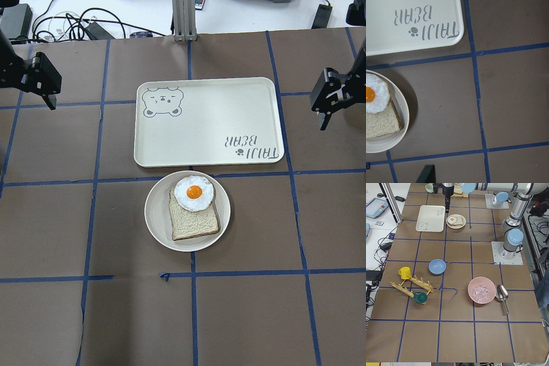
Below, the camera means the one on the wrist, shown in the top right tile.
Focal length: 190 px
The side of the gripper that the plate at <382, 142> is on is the left.
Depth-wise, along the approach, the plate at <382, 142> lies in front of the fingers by 298 mm.
